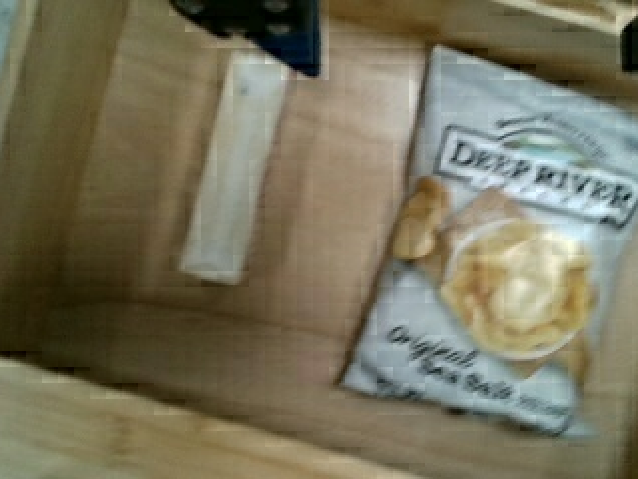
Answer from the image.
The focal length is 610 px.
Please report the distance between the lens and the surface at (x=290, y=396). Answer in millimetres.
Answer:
around 346 millimetres
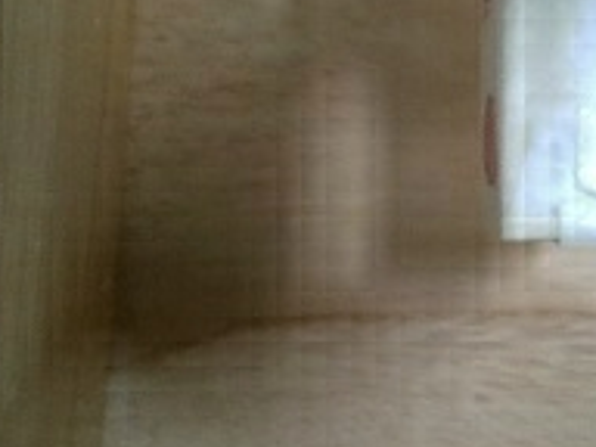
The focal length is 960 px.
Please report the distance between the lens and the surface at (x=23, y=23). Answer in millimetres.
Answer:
around 160 millimetres
